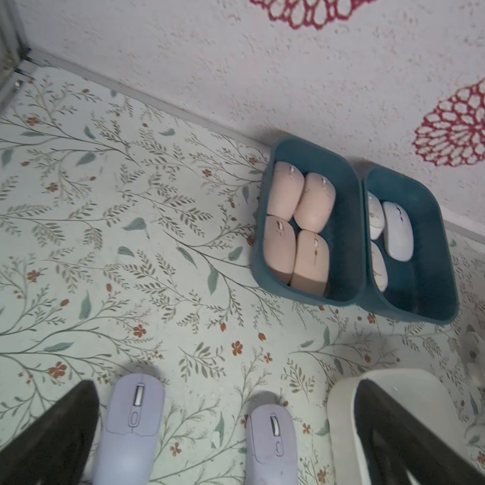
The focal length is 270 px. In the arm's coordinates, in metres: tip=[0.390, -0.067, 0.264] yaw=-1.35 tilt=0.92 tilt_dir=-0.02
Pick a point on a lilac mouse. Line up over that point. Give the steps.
Lilac mouse: pixel (129, 437)
Where the gripper would land: (166, 375)
Error right in the picture ≈ -0.034 m
Error up in the picture ≈ -0.051 m
Picture right, in the arm's axes = (cos(yaw), sin(yaw)) = (cos(-1.35), sin(-1.35)) = (0.219, -0.976)
Picture up, in the arm's axes = (-sin(yaw), cos(yaw)) = (0.976, 0.219)
Move = error right · picture right + error up · picture up = -0.034 · (0.219, -0.976) + (-0.051) · (0.976, 0.219) = (-0.057, 0.022) m
New position = tip + move = (0.390, -0.067) + (-0.057, 0.022) = (0.333, -0.045) m
Length of the move = √((-0.057)² + 0.022²) = 0.061 m
Lined up to begin with (within 0.02 m)? 0.061 ≥ 0.02, so no
